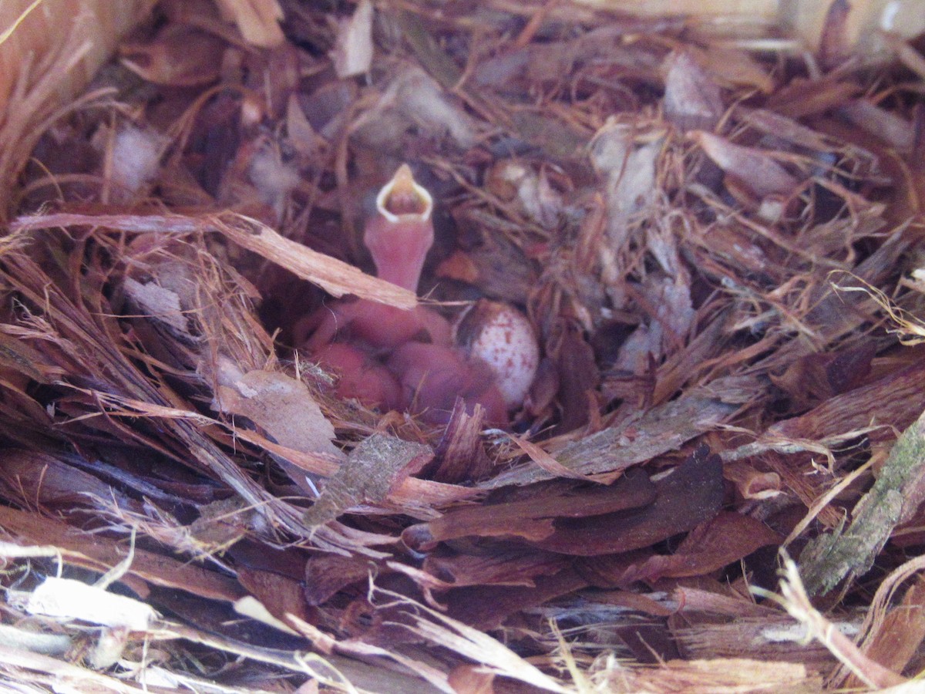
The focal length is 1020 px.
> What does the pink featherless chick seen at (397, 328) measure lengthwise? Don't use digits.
four centimetres
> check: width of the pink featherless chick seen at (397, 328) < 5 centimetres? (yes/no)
yes
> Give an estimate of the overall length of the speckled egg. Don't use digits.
two centimetres
